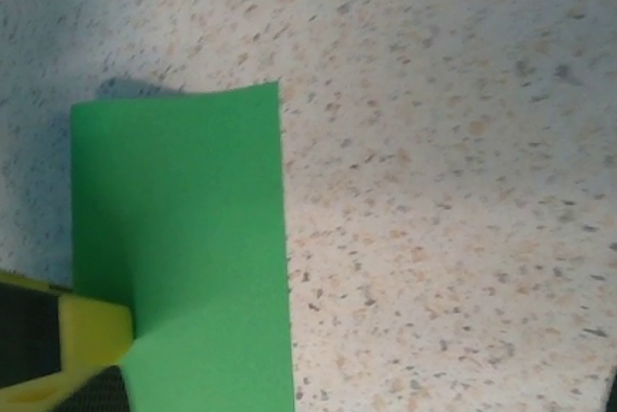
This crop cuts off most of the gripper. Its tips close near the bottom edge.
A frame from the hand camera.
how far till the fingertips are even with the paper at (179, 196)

About 4.7 inches

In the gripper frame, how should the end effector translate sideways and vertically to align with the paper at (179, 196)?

Left by 2.8 inches, down by 0.9 inches

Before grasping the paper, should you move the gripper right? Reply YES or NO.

NO

